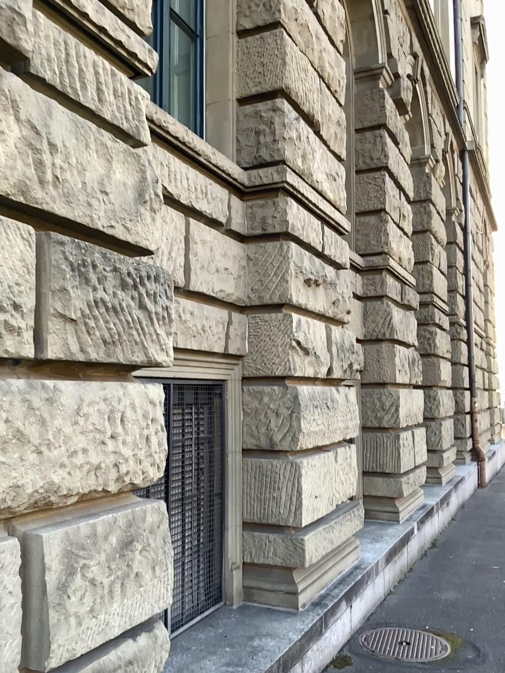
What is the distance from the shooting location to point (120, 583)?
7.81 feet

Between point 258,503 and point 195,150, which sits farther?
point 258,503

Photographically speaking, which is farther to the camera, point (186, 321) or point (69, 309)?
point (186, 321)

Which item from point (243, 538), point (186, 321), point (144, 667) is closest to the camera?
point (144, 667)

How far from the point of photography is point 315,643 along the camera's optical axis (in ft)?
13.2

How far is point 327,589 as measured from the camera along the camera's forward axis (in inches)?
183

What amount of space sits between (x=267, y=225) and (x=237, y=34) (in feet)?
4.60

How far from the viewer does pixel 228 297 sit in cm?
427

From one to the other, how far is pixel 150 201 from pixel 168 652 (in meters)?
2.34

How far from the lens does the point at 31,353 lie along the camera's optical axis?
207 cm

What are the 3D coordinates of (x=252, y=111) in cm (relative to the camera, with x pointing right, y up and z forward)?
(0, 159, 454)

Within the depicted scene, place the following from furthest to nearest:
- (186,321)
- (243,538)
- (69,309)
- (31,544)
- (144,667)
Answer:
(243,538)
(186,321)
(144,667)
(69,309)
(31,544)

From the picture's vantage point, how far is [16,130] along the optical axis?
207 cm

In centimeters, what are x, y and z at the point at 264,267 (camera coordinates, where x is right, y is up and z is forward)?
(8, 49, 450)

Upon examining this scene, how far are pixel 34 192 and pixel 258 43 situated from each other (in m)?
3.07

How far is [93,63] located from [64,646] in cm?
220

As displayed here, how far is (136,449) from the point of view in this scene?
2559mm

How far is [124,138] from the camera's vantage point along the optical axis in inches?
108

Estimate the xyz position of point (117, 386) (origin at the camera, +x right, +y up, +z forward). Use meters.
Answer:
(-0.53, -0.20, 2.50)

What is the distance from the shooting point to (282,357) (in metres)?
4.56

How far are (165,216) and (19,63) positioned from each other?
144 centimetres

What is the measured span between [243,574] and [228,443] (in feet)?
3.00

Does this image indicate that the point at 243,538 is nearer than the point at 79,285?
No
